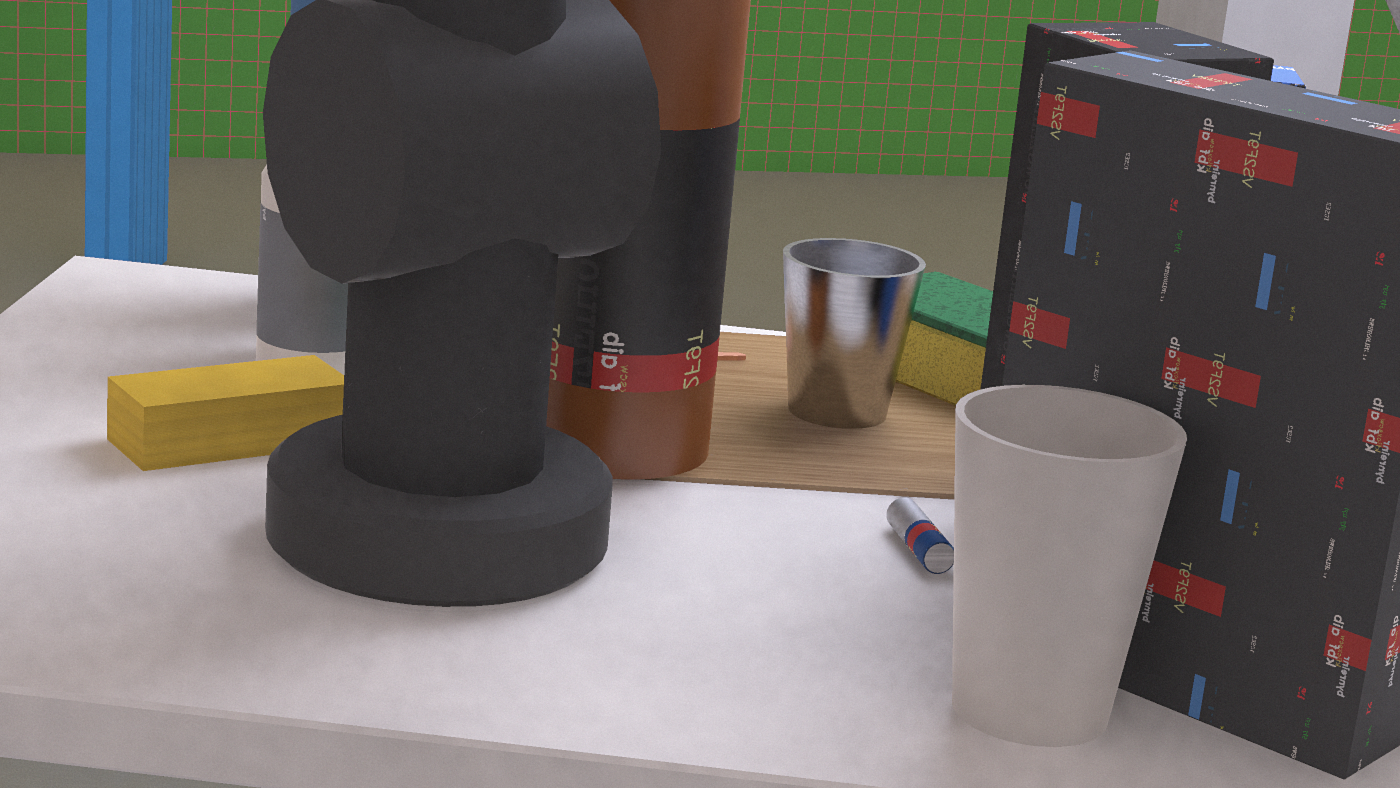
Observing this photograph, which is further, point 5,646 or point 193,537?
point 193,537

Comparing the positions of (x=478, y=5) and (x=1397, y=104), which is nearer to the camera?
(x=478, y=5)

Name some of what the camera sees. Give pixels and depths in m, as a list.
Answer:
- block [218, 409]: 1.047 m
- battery [920, 535]: 1.010 m

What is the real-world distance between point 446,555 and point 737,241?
3.459 m

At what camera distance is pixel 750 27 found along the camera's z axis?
4793 millimetres

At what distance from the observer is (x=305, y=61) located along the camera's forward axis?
911mm

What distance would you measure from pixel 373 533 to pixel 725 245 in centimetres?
23.2

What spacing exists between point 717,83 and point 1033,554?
0.290 meters

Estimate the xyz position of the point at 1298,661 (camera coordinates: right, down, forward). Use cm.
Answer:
(20.9, 9.3, 85.9)

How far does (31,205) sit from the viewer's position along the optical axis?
13.706ft

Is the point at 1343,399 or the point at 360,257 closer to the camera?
the point at 1343,399

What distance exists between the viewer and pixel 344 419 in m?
0.965

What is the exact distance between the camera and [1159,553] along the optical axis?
88.9 centimetres

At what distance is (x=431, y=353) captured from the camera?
0.924 m

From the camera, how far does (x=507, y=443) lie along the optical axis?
3.105 ft

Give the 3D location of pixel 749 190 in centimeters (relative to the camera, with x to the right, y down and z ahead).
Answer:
(9.5, -39.1, 473.2)

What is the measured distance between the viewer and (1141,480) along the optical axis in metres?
0.823

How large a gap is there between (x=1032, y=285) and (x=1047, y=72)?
7.8 cm
